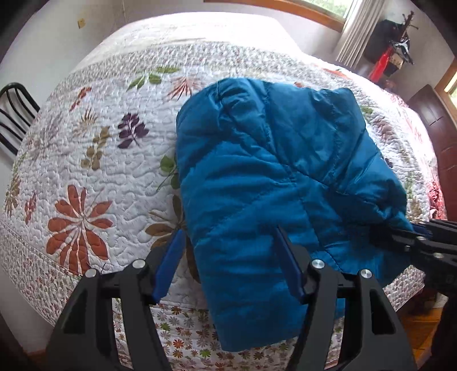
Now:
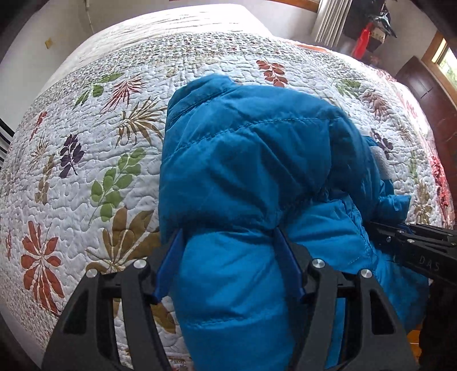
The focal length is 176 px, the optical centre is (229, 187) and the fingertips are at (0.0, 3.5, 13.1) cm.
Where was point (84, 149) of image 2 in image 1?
[149, 128]
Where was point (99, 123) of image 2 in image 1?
[163, 109]
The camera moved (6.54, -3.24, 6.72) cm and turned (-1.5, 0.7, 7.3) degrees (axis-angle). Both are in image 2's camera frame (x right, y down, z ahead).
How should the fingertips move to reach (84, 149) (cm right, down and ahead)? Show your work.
In image 1: (149, 128)
Lens distortion: too large to triangulate
Depth by eye ~ 19.0 cm
Right of the camera ~ -21.5 cm
Down from the camera ~ -5.6 cm
From the fingertips = (right, down, depth) - fingertips = (-21.5, -5.6, 19.0) - (0.0, 3.5, 13.1) = (-21.5, -9.1, 5.9) cm
Would closing now pinch that exact spot? no
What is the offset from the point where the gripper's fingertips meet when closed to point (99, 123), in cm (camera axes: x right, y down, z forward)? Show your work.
In image 1: (163, 109)
Lens distortion: too large to triangulate
Depth by eye ~ 20.7 cm
Right of the camera ~ -20.5 cm
Down from the camera ~ -10.0 cm
From the fingertips = (right, down, depth) - fingertips = (-20.5, -10.0, 20.7) - (0.0, 3.5, 13.1) = (-20.5, -13.5, 7.6) cm
Would closing now pinch that exact spot? no
